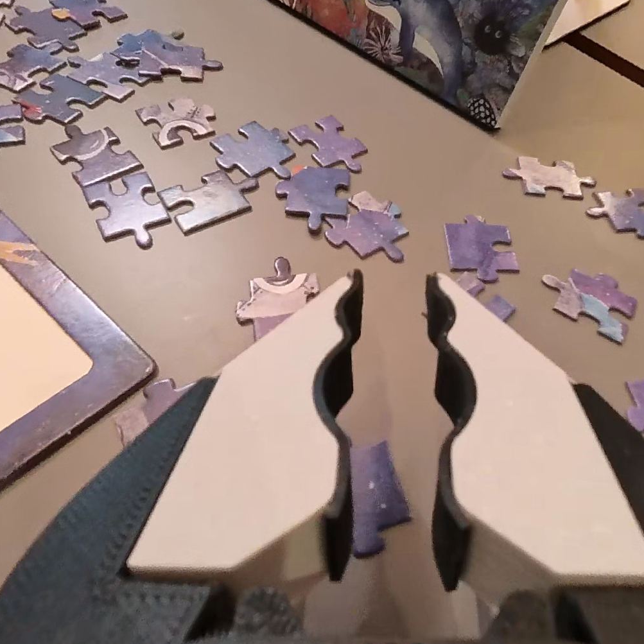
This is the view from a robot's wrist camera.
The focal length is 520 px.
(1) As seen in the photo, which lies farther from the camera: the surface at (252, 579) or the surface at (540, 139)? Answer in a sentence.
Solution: I'd go with the surface at (540, 139).
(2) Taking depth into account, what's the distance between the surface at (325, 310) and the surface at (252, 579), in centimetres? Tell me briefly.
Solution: 6 centimeters
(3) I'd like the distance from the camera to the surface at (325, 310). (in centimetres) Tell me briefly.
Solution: Depth: 11 centimeters.
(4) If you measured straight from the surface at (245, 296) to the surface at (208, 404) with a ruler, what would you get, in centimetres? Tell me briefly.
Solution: Somewhere around 12 centimeters.
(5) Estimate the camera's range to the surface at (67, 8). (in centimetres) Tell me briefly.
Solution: Somewhere near 31 centimeters.
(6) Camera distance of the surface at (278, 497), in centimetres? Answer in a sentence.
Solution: The surface at (278, 497) sits about 7 centimeters away.
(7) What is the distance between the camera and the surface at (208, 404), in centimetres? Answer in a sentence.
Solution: Its depth is about 9 centimeters.
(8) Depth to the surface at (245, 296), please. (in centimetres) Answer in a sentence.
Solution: Its depth is about 21 centimeters.
